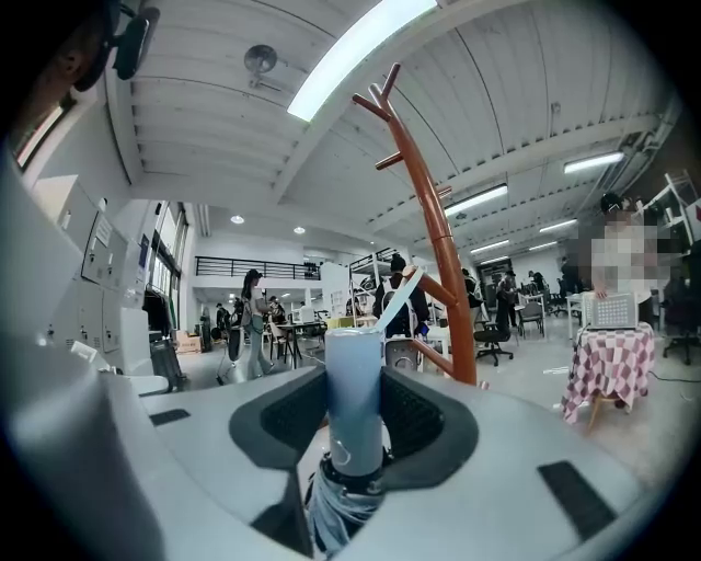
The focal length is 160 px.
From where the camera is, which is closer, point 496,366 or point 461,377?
point 461,377

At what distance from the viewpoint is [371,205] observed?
9.160 feet

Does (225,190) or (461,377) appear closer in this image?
(461,377)

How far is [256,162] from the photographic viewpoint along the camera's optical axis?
5.061ft

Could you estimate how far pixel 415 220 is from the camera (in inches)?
134.58

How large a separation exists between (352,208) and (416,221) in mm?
1577

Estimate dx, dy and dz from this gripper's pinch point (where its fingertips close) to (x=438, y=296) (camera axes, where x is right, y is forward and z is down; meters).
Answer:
(0.110, 0.080, -0.038)

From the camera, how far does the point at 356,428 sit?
3.52 inches

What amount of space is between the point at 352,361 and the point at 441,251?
0.20 metres

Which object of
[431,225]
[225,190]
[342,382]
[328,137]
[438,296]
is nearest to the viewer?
[342,382]

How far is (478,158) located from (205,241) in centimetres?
773.0

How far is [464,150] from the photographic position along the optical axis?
1.56 meters

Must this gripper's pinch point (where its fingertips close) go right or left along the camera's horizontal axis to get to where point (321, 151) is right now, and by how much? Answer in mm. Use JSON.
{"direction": "left", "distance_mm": 361}

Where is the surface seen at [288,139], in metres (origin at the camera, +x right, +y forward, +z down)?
(-0.685, 1.351, -1.527)

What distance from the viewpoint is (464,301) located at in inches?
7.87

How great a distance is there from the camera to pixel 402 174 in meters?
2.07

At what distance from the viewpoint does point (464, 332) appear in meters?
0.20

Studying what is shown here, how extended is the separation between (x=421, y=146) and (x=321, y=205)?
1.75 metres

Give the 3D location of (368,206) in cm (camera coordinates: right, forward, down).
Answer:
(27.2, 280.0, -139.5)

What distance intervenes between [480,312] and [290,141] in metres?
4.00

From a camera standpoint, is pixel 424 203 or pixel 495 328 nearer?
pixel 424 203

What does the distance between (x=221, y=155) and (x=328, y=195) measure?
1555mm

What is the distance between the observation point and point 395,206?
2878 millimetres

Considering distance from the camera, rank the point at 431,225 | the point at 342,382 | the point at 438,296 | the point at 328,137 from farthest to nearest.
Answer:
the point at 328,137
the point at 431,225
the point at 438,296
the point at 342,382

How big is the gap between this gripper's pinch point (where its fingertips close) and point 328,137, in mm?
2093

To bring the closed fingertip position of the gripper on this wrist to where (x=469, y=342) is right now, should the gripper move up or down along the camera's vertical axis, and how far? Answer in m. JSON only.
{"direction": "down", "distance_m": 0.028}

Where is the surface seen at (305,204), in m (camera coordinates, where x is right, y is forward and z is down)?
(-0.801, 2.520, -1.320)
